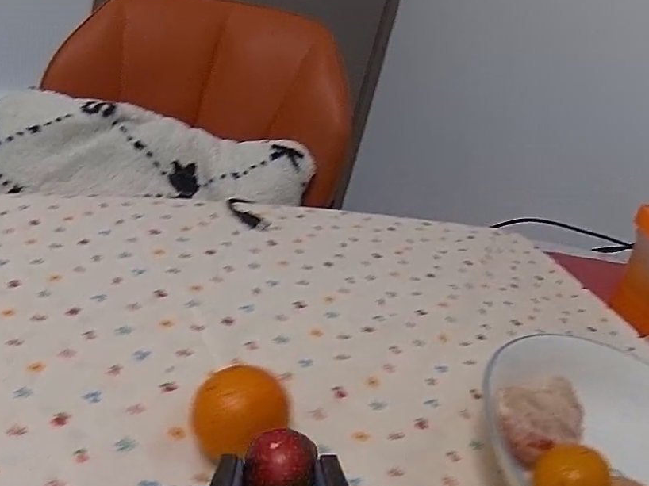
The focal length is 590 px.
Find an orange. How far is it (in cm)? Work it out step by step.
Pixel: (240, 403)
Edge pixels: (195, 435), (279, 381)
Size in the image = √((279 − 195)² + (435 − 381)²) = 100 px
Physical size ≈ 4.1 cm
Distance from the camera = focal length × physical size ÷ size in the image = 590 × 4.1 ÷ 100 = 24.2 cm
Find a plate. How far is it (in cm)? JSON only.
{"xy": [646, 421], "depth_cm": 32.4}
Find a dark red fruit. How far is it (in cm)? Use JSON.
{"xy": [280, 460], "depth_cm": 14.7}
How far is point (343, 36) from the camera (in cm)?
163.6
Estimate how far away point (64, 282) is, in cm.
34.1
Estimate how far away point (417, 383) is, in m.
0.34
